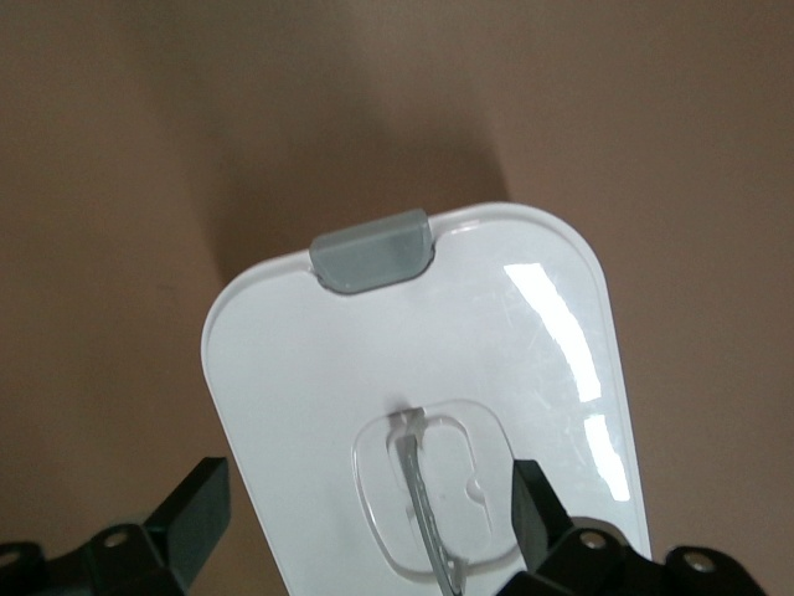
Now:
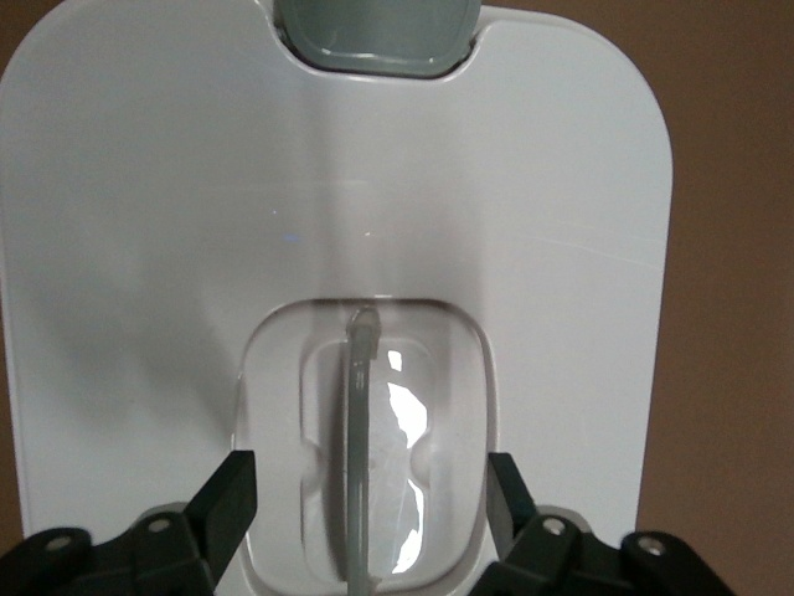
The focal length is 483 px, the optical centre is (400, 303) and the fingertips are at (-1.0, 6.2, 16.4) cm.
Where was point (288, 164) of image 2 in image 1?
[346, 351]
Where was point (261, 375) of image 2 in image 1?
[366, 459]
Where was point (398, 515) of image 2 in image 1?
[468, 521]
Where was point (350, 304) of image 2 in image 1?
[405, 412]
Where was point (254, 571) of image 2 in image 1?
[394, 561]
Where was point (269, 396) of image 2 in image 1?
[375, 469]
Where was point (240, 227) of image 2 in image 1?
[330, 391]
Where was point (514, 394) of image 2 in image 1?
[524, 439]
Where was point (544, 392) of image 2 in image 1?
[544, 435]
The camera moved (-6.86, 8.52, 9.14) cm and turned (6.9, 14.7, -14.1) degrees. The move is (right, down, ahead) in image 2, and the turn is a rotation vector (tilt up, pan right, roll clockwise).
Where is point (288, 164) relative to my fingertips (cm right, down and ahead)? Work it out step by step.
Match in image 1: (346, 351)
Lens distortion: small
Corrected for the turn = (346, 351) rotated by (-6.9, -14.7, 14.1) degrees = (194, 384)
Parallax in y = 384 − 164 = 220 px
Pixels from centre = 384 − 303 = 81 px
Depth = (focal length × move down − pixels from centre × move ahead) ÷ parallax = (483 × 8.52 − 81 × 9.14) ÷ 220 = (4115.16 − 740.34) ÷ 220 = 3374.82 ÷ 220 = 15.3 cm
Right of the camera = (x − centre x) × depth ÷ focal length = (288 − 400) × 15.3 ÷ 483 = -3.5 cm
Down from the camera = (y − centre y) × depth ÷ focal length = (164 − 303) × 15.3 ÷ 483 = -4.4 cm
Offset = (right, down, depth) − fingertips = (-3.5, -4.4, 15.3) − (-1.0, 6.2, 16.4) = (-2.5, -10.6, -1.1) cm
Between the fingers? no
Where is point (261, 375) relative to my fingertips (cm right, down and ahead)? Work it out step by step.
Match in image 1: (366, 459)
Lens distortion: small
Corrected for the turn = (366, 459) rotated by (-6.9, -14.7, 14.1) degrees = (182, 508)
Parallax in y = 508 − 375 = 133 px
Pixels from centre = 508 − 303 = 205 px
Depth = (focal length × move down − pixels from centre × move ahead) ÷ parallax = (483 × 8.52 − 205 × 9.14) ÷ 133 = (4115.16 − 1873.7) ÷ 133 = 2241.46 ÷ 133 = 16.9 cm
Right of the camera = (x − centre x) × depth ÷ focal length = (261 − 400) × 16.9 ÷ 483 = -4.9 cm
Down from the camera = (y − centre y) × depth ÷ focal length = (375 − 303) × 16.9 ÷ 483 = 2.5 cm
Offset = (right, down, depth) − fingertips = (-4.9, 2.5, 16.9) − (-1.0, 6.2, 16.4) = (-3.9, -3.7, 0.5) cm
Between the fingers? no
